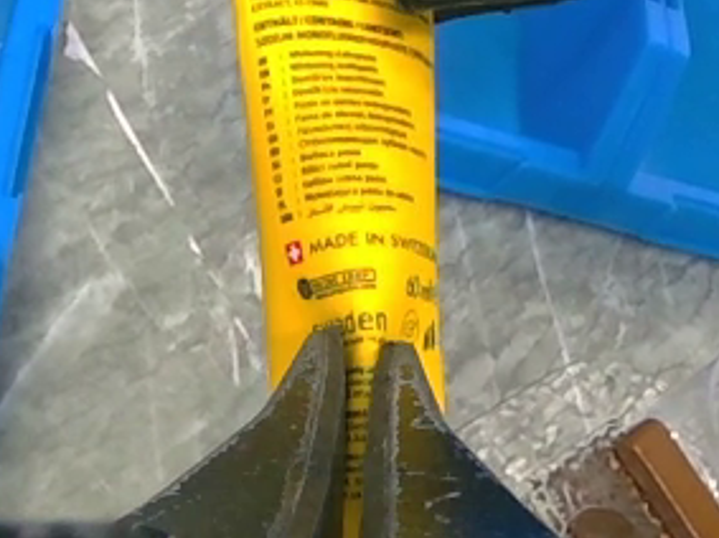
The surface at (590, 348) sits 47.1 cm from the camera.
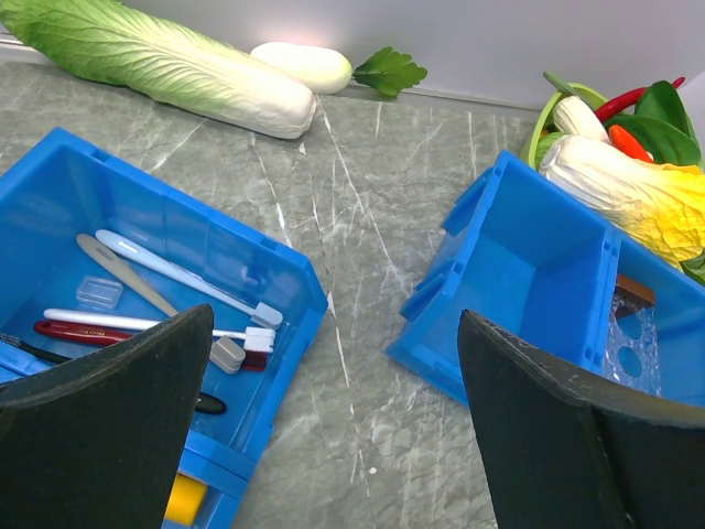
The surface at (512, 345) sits 10.7 cm from the camera.
